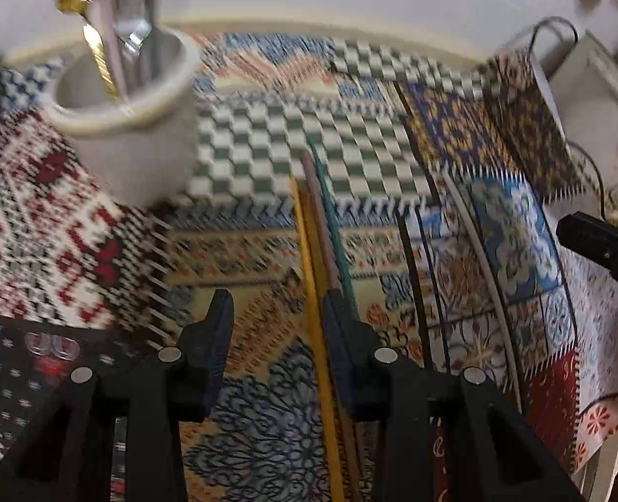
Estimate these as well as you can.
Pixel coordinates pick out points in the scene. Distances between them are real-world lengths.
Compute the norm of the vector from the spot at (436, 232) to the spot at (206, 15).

about 29.6 cm

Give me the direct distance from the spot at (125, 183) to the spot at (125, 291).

about 6.7 cm

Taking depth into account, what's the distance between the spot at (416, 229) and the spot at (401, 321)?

about 7.3 cm

